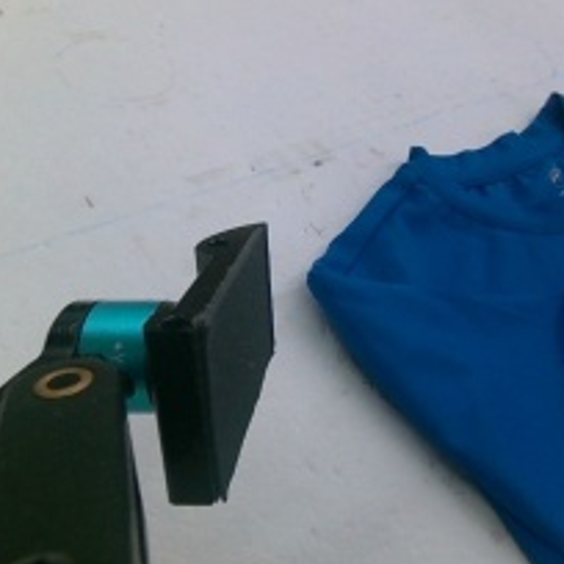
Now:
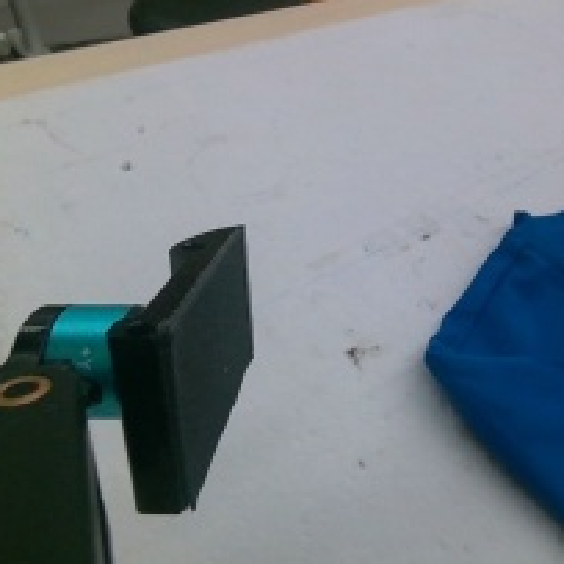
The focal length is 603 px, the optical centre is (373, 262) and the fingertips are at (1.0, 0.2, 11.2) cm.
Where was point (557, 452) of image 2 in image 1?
[434, 378]
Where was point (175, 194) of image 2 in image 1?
[39, 88]
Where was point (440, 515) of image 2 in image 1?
[312, 437]
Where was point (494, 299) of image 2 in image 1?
[384, 229]
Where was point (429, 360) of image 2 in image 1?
[313, 284]
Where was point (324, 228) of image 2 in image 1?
[210, 142]
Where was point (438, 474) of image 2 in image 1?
[312, 396]
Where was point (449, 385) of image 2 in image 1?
[331, 310]
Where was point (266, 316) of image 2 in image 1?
[134, 225]
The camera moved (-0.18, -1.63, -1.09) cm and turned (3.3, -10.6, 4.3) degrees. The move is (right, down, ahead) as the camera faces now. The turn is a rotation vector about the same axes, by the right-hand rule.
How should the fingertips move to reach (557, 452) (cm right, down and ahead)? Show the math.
In image 1: (434, 378)
Lens distortion: small
Without the rotation = (434, 378) rotated by (-3.3, 10.6, -4.3) degrees = (562, 410)
Parallax in y = 410 - 452 = -42 px
Pixels from centre = 410 - 262 = 148 px
Depth = (focal length * move down - pixels from centre * move ahead) / parallax = (603 * (-1.63) - 148 * (-1.09)) / (-42) = (-982.89 - (-161.32)) / (-42) = -821.57 / (-42) = 19.6 cm
Right of the camera = (x - centre x) * depth / focal length = (557 - 373) * 19.6 / 603 = 6.0 cm
Down from the camera = (y - centre y) * depth / focal length = (452 - 262) * 19.6 / 603 = 6.2 cm
From the fingertips = (right, down, depth) - fingertips = (6.0, 6.2, 19.6) - (1.0, 0.2, 11.2) = (5.0, 6.0, 8.4) cm
Between the fingers? no
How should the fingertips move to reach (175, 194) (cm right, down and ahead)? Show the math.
In image 1: (39, 88)
Lens distortion: small
Without the rotation = (39, 88) rotated by (-3.3, 10.6, -4.3) degrees = (166, 156)
Parallax in y = 156 - 194 = -38 px
Pixels from centre = 156 - 262 = -106 px
Depth = (focal length * move down - pixels from centre * move ahead) / parallax = (603 * (-1.63) - (-106) * (-1.09)) / (-38) = (-982.89 - 115.54) / (-38) = -1098.43 / (-38) = 28.9 cm
Right of the camera = (x - centre x) * depth / focal length = (175 - 373) * 28.9 / 603 = -9.5 cm
Down from the camera = (y - centre y) * depth / focal length = (194 - 262) * 28.9 / 603 = -3.3 cm
From the fingertips = (right, down, depth) - fingertips = (-9.5, -3.3, 28.9) - (1.0, 0.2, 11.2) = (-10.5, -3.5, 17.7) cm
Between the fingers? no
